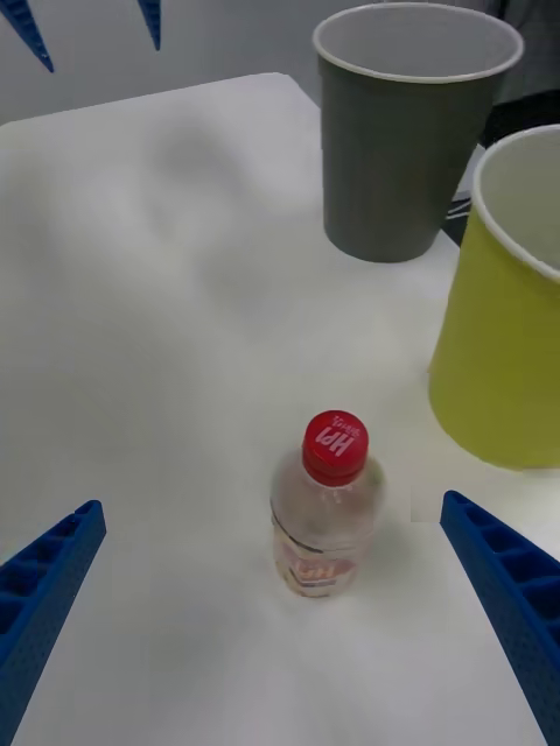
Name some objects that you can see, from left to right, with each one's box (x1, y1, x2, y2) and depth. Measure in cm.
- clear bottle with red cap: [271, 410, 383, 598], 23.1 cm
- dark gray cup: [314, 2, 524, 262], 41.2 cm
- yellow-green cup: [429, 126, 560, 469], 35.3 cm

